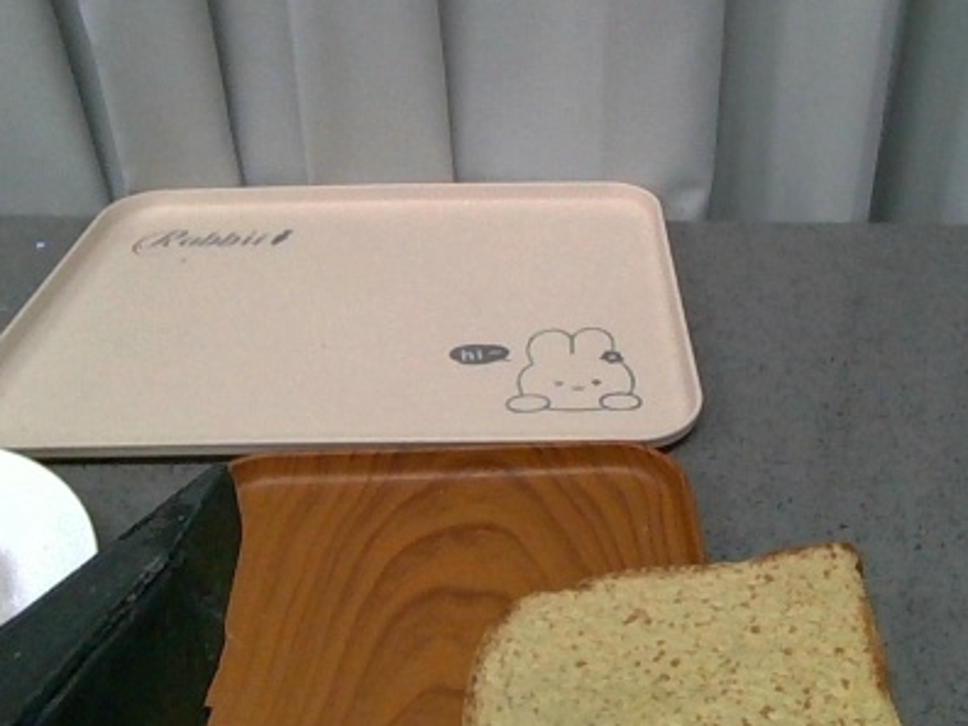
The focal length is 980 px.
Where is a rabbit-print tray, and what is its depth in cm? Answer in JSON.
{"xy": [216, 321], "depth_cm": 55.5}
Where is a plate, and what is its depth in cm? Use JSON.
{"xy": [11, 526], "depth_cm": 39.4}
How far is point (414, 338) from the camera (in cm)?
53.9
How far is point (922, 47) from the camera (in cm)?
62.4
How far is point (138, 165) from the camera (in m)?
0.646
